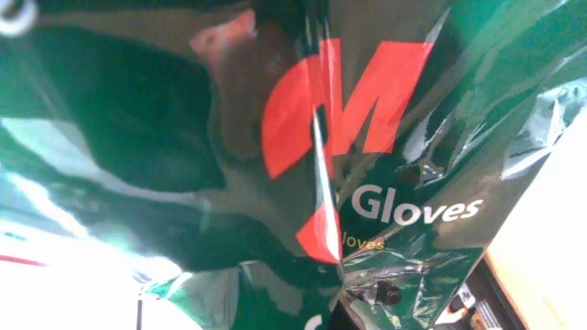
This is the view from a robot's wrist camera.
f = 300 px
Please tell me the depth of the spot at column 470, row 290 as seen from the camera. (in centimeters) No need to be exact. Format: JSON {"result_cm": 31}
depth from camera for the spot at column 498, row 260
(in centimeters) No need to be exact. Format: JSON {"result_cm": 26}
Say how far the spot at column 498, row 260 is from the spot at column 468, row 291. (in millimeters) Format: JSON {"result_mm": 70}
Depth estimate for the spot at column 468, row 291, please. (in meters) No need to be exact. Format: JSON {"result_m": 0.32}
